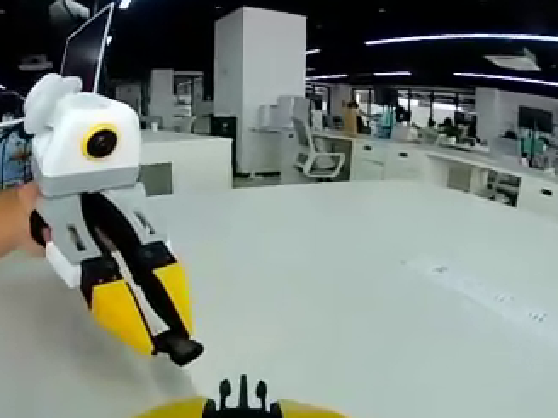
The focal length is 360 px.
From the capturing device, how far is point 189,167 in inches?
82.99

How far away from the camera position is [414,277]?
13.77 inches

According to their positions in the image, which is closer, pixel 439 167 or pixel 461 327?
pixel 461 327

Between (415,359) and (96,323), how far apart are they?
23.7cm

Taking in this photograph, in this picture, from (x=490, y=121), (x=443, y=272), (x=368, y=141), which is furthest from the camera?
(x=490, y=121)

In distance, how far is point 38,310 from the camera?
243 millimetres

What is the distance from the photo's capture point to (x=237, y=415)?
0.364 feet

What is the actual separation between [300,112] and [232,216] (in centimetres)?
357.4

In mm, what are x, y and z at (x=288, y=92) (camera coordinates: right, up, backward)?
(156, 1671, -4941)

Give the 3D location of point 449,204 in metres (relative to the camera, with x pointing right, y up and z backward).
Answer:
(0.374, 0.017, -0.720)

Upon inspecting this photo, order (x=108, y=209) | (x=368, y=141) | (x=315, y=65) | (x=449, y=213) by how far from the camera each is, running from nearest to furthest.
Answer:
(x=108, y=209), (x=449, y=213), (x=368, y=141), (x=315, y=65)

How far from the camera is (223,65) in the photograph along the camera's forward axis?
16.542 feet

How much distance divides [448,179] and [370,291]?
9.049 feet

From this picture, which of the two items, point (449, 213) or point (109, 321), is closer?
point (109, 321)

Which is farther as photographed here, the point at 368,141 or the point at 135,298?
the point at 368,141

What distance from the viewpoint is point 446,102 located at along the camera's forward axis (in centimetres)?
476.2

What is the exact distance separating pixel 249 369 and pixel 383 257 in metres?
0.246

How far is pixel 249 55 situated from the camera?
15.168 feet

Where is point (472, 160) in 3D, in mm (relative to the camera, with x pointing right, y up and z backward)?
(1425, 384, -2351)

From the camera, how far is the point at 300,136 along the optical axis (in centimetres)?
369.2

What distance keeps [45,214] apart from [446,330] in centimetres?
31.2

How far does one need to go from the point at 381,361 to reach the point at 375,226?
1.054ft

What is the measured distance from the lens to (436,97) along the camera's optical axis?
484.1 centimetres
